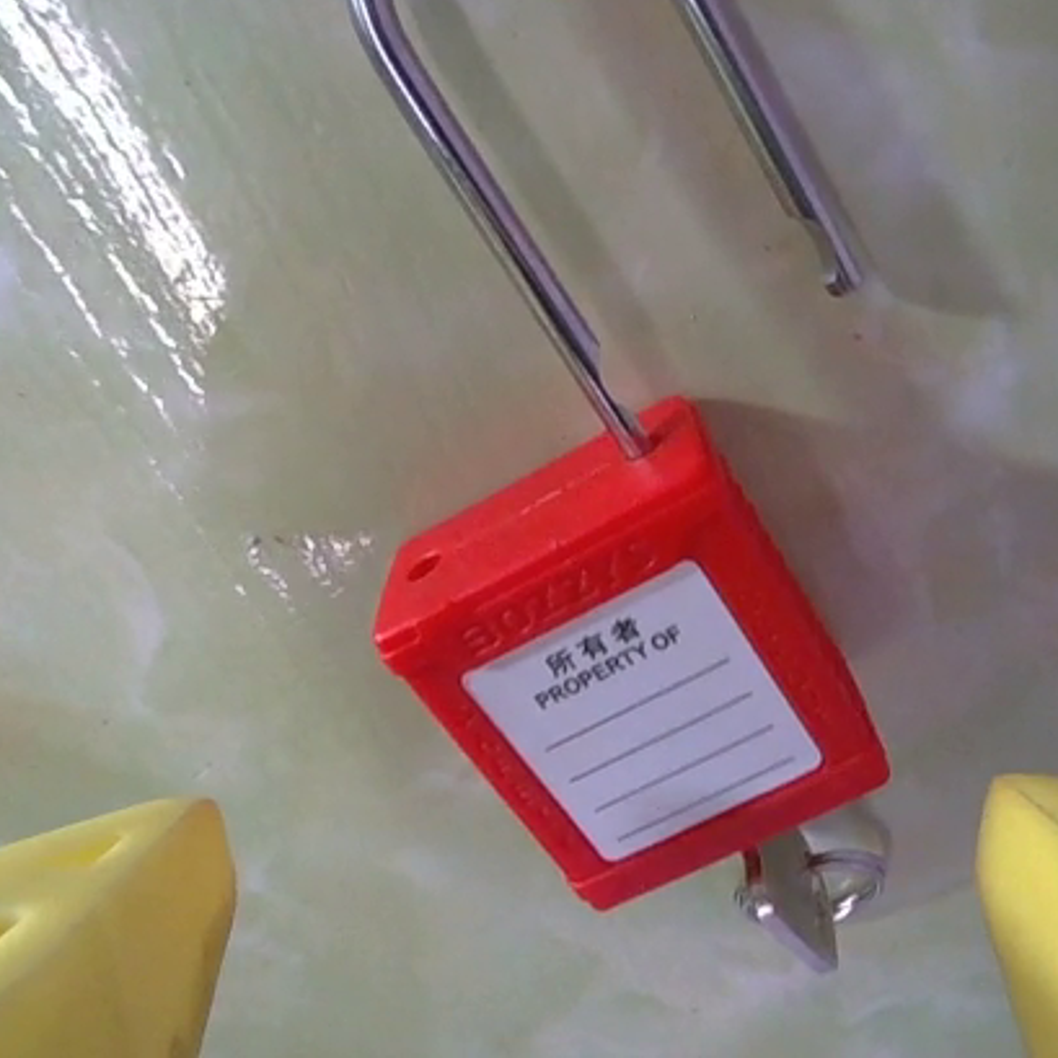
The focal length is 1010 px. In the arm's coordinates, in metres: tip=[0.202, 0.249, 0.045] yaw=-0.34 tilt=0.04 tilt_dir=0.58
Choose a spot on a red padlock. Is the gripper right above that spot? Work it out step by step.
Red padlock: at (632, 681)
Where the gripper would land: (598, 741)
Offset right in the image ≈ 0.004 m
Offset up in the image ≈ 0.008 m
Image right, in the arm's axes = (cos(yaw), sin(yaw)) = (cos(-0.34), sin(-0.34)) = (0.943, -0.333)
Image up, in the arm's axes = (-sin(yaw), cos(yaw)) = (0.333, 0.943)
Move = offset right × image right + offset up × image up = 0.004 × (0.943, -0.333) + 0.008 × (0.333, 0.943) = (0.006, 0.006) m
New position = tip + move = (0.202, 0.249) + (0.006, 0.006) = (0.208, 0.255) m
Length of the move = √(0.006² + 0.006²) = 0.008 m
Lined up (within 0.02 m)? 0.008 < 0.02, so yes
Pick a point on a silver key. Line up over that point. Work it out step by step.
Silver key: at (810, 891)
Where the gripper would land: (598, 741)
Offset right in the image ≈ 0.029 m
Offset up in the image ≈ -0.039 m
Image right, in the arm's axes = (cos(yaw), sin(yaw)) = (cos(-0.34), sin(-0.34)) = (0.943, -0.333)
Image up, in the arm's axes = (-sin(yaw), cos(yaw)) = (0.333, 0.943)
Move = offset right × image right + offset up × image up = 0.029 × (0.943, -0.333) + (-0.039) × (0.333, 0.943) = (0.014, -0.046) m
New position = tip + move = (0.202, 0.249) + (0.014, -0.046) = (0.216, 0.203) m
Length of the move = √(0.014² + (-0.046)²) = 0.048 m
Lined up before the move (within 0.02 m)? 0.048 ≥ 0.02, so no
